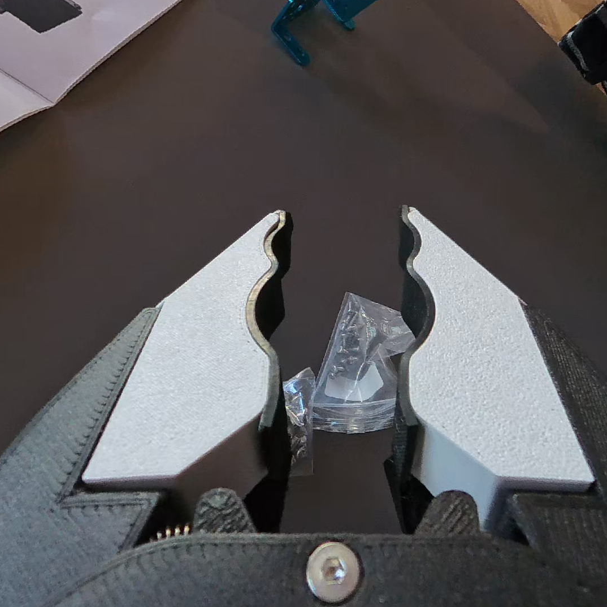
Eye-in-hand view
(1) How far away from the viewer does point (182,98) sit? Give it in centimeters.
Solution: 19.7
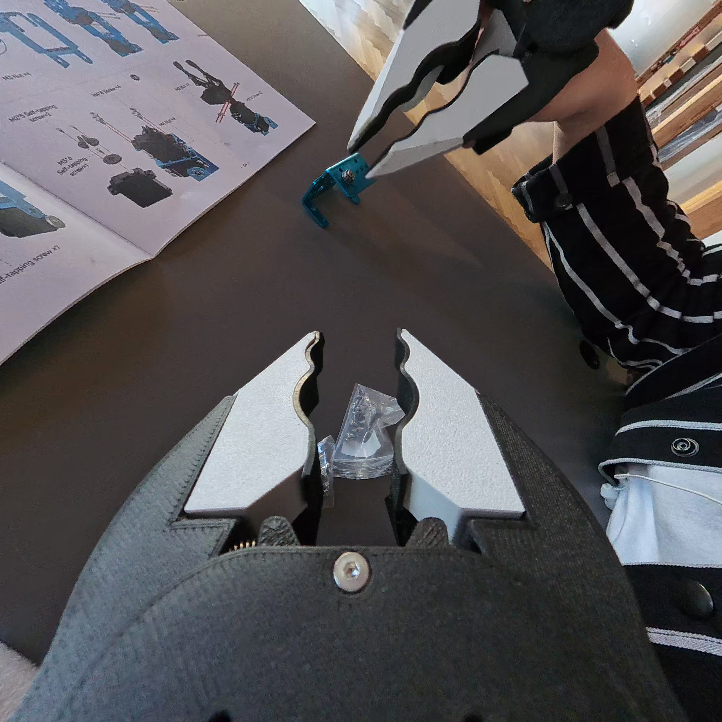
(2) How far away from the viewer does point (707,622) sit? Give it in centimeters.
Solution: 15.8
